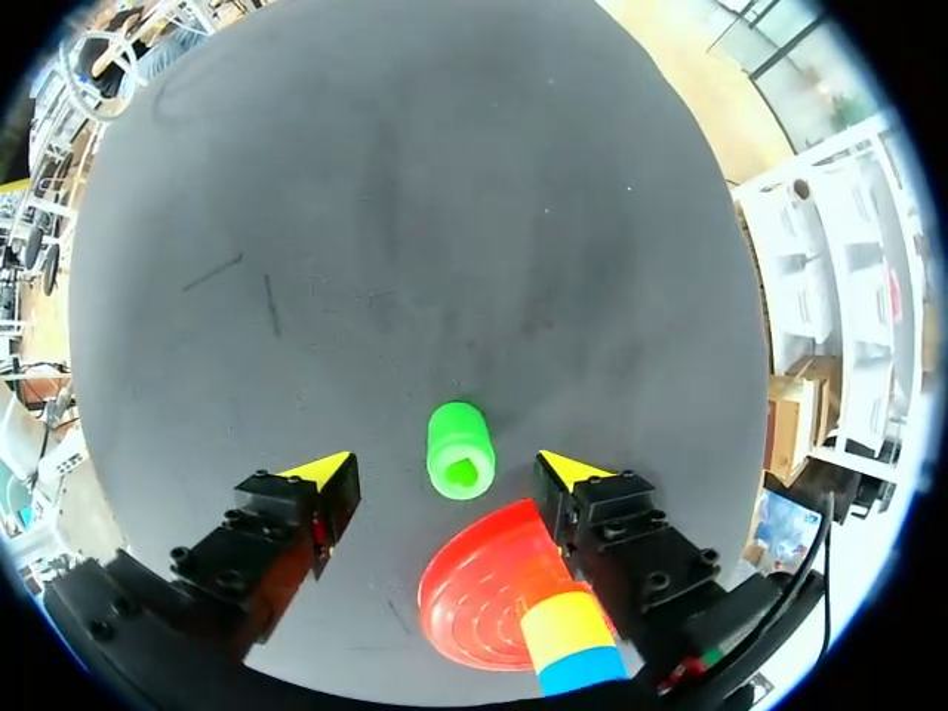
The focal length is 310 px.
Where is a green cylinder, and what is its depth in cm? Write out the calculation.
Location: (462, 459)
Edges: (428, 451), (492, 451)
Size in the image = 492 − 428 = 64 px
Real size ≈ 2.2 cm
Depth = focal length × real size ÷ size in the image = 310 × 2.2 ÷ 64 = 10.7 cm
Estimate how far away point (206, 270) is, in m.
0.142
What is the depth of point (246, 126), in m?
0.138
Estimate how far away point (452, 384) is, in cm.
14.6
